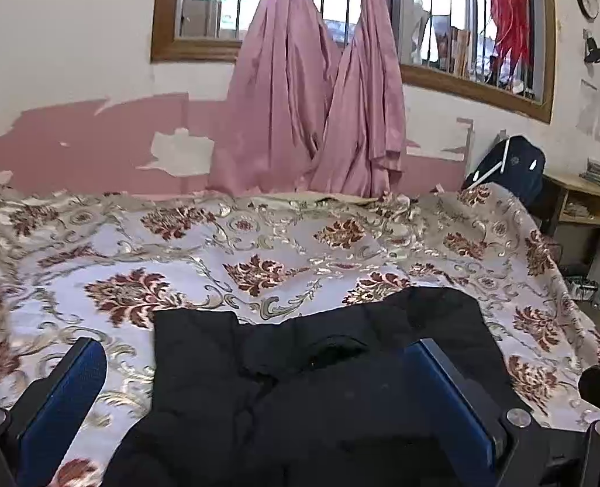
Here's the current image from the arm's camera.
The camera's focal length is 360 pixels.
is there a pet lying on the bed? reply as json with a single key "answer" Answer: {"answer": "no"}
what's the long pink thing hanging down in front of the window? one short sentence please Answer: it's a pink curtain.
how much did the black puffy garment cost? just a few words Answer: can't tell from the photo
Please estimate how far the dark backpack located at <511, 168> lies from the large black garment located at <320, 406>. In cm, please. Leave out the unit. Answer: 126.8
Nearer to camera: the dark backpack located at <511, 168>, or the flowered bedspread located at <202, 254>? Answer: flowered bedspread
